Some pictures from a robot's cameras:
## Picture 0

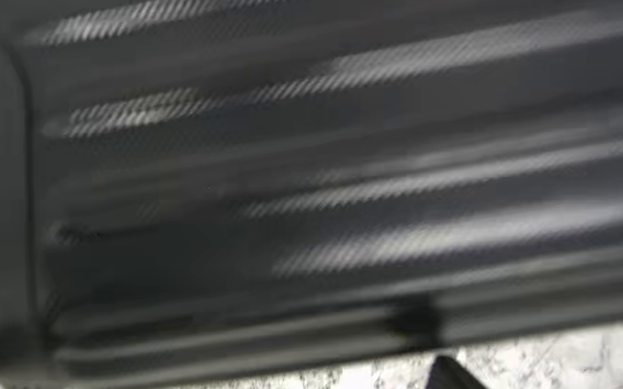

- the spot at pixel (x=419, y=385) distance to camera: 0.300 m
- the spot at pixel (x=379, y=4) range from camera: 0.100 m
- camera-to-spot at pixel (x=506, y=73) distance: 0.102 m
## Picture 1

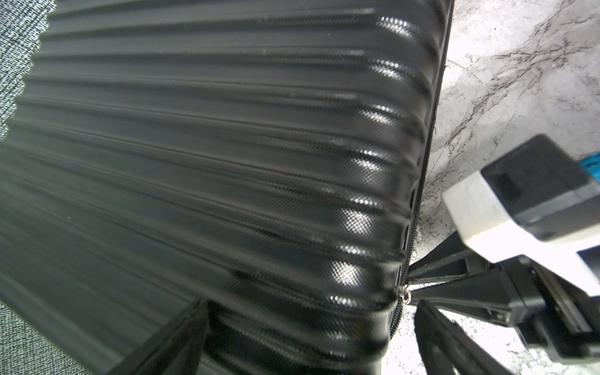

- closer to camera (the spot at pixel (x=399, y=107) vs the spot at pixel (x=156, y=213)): the spot at pixel (x=399, y=107)
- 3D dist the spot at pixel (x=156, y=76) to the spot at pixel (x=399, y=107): 0.129 m
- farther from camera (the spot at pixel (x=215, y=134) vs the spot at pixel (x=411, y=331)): the spot at pixel (x=215, y=134)
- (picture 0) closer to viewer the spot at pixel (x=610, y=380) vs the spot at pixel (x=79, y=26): the spot at pixel (x=79, y=26)
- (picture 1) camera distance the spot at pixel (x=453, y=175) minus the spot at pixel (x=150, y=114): 0.144 m
